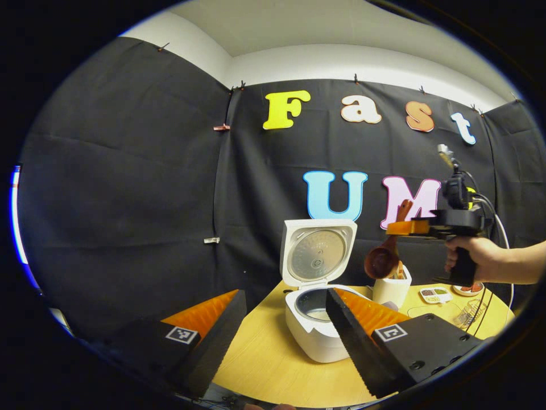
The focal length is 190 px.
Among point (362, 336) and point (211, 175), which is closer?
point (362, 336)

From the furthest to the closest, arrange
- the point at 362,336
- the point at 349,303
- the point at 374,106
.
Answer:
the point at 374,106
the point at 349,303
the point at 362,336

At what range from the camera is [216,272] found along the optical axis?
3.269ft

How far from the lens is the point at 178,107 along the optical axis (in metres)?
0.705

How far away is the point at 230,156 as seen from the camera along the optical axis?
1.053m

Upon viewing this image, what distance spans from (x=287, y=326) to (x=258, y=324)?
0.101 meters

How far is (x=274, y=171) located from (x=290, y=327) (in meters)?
0.845

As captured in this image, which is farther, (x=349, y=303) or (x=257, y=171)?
(x=257, y=171)

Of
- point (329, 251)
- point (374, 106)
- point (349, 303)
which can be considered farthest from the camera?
point (374, 106)

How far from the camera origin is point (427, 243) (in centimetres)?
69.8

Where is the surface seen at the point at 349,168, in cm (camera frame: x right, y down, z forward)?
(39.4, -21.4, 86.7)

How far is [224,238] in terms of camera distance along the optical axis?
103.2cm

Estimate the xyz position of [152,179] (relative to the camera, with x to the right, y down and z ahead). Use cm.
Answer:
(-51.0, -12.3, 64.4)

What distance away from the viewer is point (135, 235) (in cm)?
56.6

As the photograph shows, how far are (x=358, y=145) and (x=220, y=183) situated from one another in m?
0.807

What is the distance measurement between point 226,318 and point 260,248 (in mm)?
951

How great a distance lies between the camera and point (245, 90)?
1.060 m

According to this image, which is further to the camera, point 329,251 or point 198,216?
point 198,216

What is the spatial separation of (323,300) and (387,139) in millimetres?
949

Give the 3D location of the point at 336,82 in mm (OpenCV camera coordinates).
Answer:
(398, -900, 873)

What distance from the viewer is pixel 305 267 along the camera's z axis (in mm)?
540

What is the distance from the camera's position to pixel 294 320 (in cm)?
39.3

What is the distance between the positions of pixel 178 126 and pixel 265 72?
0.863 m
